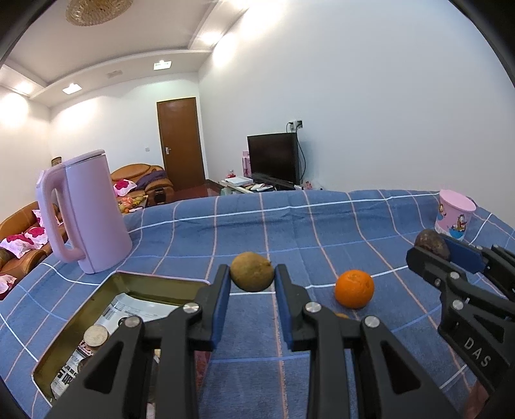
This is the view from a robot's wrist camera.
Operator: Suppose the orange @ (353, 289) was accidentally set down in the tall pink kettle's spot. To return it, should it go left or right in this view?
Robot: Right.
Operator: In the camera image, which one lacks the other on its left side: the tall pink kettle or the round brownish-green fruit @ (251, 271)?
Robot: The tall pink kettle.
Operator: Considering only the round brownish-green fruit @ (251, 271) and the tall pink kettle, is the round brownish-green fruit @ (251, 271) in the background or the foreground?
Robot: The foreground.
Operator: Would the centre of the photo get closer to the orange @ (353, 289) if the orange @ (353, 289) were nudged slightly rightward?
Robot: No.
Operator: With x increasing rightward, is the step dx from the image centre to the open pink tin box @ (128, 284) positive?
Robot: No.
